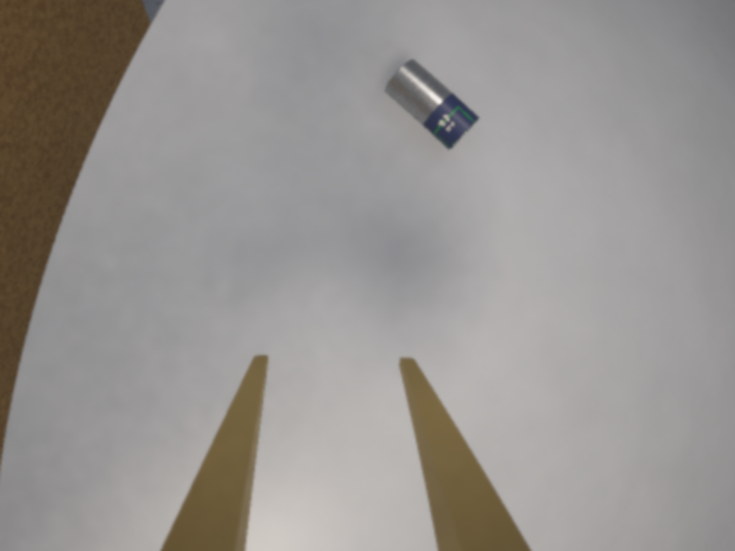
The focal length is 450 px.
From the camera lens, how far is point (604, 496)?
246mm

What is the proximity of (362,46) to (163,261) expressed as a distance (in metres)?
0.174

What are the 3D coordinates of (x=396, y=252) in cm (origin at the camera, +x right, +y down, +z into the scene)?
(1.5, -1.2, 24.0)

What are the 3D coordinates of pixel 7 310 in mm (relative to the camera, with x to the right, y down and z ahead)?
(-597, 57, 583)

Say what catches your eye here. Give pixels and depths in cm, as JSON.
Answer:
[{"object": "battery", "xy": [431, 103], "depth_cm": 23.1}]

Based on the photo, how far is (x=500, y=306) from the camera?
0.812 feet

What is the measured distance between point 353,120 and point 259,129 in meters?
0.054

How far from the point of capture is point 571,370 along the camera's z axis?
25.1 centimetres

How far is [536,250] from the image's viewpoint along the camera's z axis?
257 mm

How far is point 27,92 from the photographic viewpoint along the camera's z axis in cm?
48.6

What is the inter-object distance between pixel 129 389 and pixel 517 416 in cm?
21.3

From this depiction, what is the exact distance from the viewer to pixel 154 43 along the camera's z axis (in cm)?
23.2

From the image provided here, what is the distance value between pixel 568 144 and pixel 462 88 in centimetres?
8.0

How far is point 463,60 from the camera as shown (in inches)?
10.54

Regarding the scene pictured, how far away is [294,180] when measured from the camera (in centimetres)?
23.5
